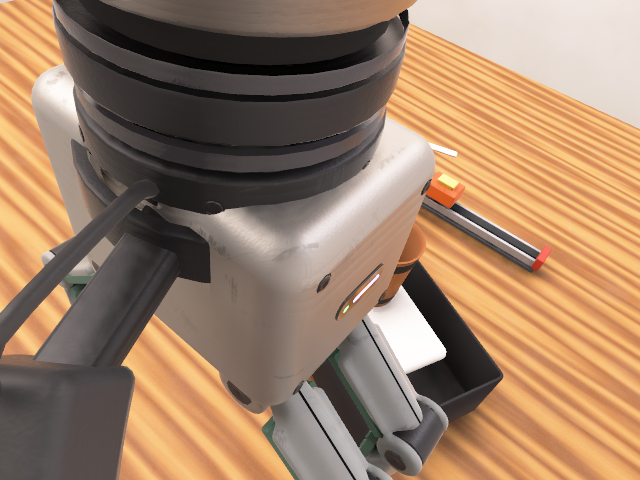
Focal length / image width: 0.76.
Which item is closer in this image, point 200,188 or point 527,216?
point 200,188

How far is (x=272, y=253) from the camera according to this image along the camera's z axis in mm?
83

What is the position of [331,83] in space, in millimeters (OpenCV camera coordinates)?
(2, -24, 74)

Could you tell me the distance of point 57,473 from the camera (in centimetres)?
6.7

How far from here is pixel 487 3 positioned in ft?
5.655

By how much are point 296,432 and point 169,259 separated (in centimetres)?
6.6

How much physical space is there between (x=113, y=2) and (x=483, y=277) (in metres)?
0.784

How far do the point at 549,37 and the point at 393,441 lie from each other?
1.839 m

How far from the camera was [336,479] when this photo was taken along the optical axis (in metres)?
0.136

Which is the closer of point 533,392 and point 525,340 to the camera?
point 533,392

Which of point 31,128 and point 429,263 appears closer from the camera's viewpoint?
point 429,263

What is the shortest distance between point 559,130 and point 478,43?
838mm

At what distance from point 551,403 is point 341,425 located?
613 mm

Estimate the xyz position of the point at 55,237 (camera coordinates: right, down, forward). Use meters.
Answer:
(-0.386, -0.004, 0.718)

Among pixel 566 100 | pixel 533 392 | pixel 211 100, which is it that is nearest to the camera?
pixel 211 100

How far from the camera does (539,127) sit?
1.123m

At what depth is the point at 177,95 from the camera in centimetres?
7.1

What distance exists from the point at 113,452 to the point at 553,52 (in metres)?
1.919

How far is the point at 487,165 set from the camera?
3.261 ft

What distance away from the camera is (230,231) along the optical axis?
86mm

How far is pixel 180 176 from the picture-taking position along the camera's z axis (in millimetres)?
82

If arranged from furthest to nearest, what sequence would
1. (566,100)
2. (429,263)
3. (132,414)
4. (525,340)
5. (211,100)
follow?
(566,100)
(429,263)
(525,340)
(132,414)
(211,100)

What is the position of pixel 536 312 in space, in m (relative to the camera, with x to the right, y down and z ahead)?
(0.332, 0.111, 0.755)
